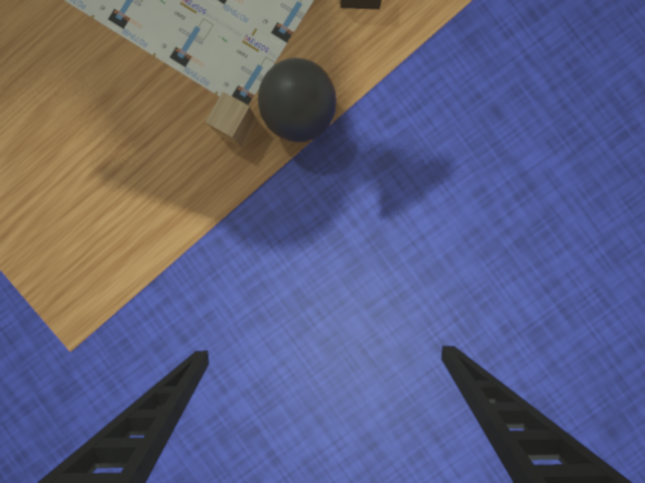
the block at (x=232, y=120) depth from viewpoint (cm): 25
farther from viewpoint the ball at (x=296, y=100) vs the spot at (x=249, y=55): spot at (x=249, y=55)
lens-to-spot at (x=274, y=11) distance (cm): 28
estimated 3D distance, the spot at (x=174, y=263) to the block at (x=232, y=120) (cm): 12
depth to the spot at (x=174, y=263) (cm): 28
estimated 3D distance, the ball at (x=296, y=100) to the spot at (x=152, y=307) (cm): 20
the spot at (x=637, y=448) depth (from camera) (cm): 28
